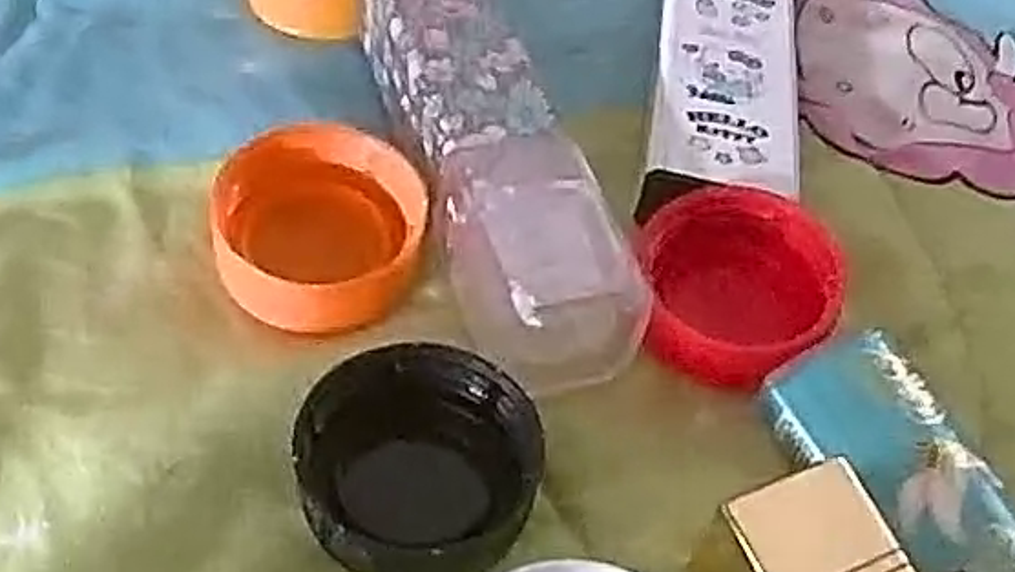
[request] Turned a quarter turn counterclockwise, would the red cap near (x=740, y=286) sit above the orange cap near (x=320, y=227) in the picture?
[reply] Yes.
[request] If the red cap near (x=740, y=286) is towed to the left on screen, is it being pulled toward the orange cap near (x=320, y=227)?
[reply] Yes.
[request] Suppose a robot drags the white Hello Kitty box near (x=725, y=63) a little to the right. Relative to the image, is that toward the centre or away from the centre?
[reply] Away from the centre.
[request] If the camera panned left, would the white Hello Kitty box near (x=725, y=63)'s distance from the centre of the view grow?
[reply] Yes.
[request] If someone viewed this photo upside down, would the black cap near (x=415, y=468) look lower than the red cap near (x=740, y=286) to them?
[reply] No.
